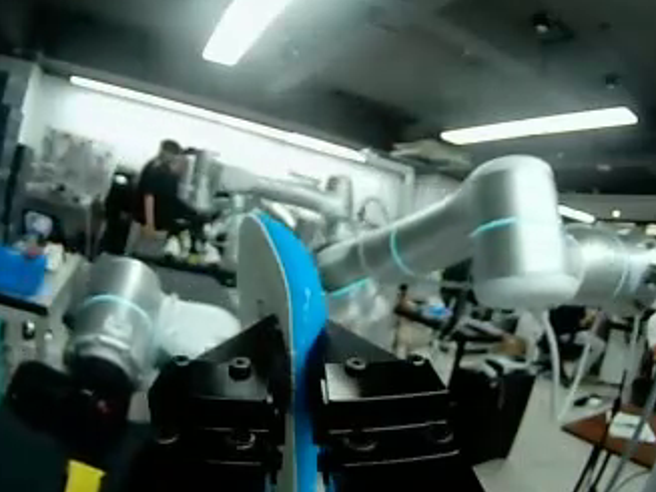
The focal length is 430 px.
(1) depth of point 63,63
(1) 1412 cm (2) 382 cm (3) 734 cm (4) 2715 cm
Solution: 2
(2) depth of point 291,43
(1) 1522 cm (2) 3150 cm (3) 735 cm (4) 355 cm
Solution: 4
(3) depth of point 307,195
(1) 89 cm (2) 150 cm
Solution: 2
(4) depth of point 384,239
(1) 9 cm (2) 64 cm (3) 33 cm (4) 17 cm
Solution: 2
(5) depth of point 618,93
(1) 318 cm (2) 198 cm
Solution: 1
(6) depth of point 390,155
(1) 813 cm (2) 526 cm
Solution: 2
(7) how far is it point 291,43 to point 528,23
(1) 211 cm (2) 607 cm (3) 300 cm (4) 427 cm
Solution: 1
